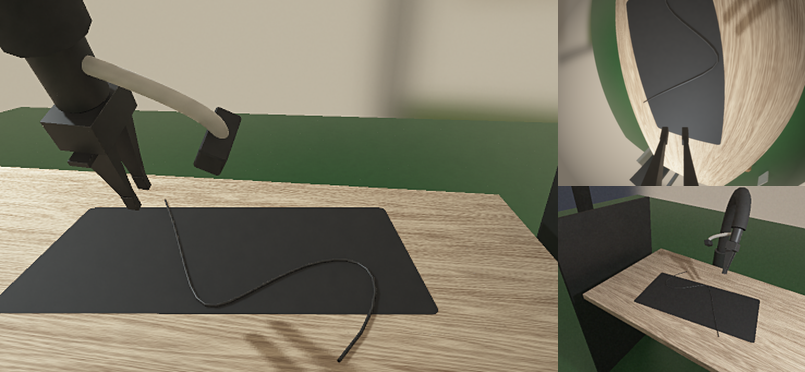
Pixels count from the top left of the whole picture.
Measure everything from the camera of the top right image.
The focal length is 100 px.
In terms of distance from the camera, does the spot at pixel (634, 98) exceed the spot at pixel (704, 14)? Reply YES or NO.
YES

Depth of the spot at pixel (663, 109) from the viewer?
It's about 331 millimetres away.

Does the spot at pixel (746, 43) appear deeper in the image than the spot at pixel (688, 83)? Reply YES or NO.
NO

What is the distance between the camera and the spot at pixel (712, 104)?
It's 229 millimetres away.

